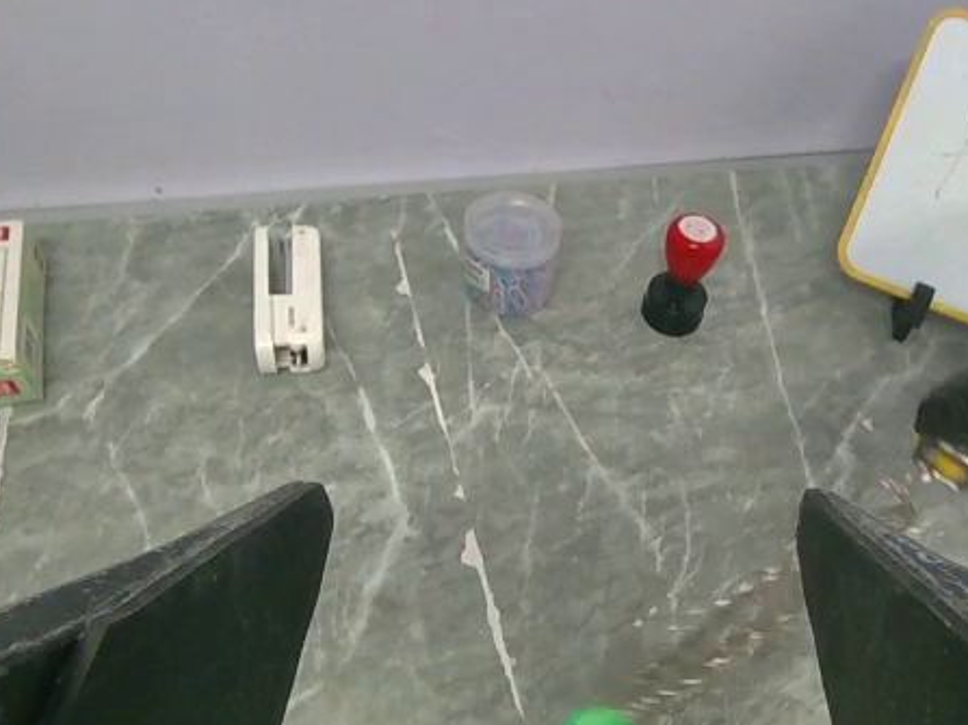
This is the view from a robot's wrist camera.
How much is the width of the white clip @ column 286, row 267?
About 1.5 inches.
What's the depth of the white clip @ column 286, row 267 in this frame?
About 20.0 inches.
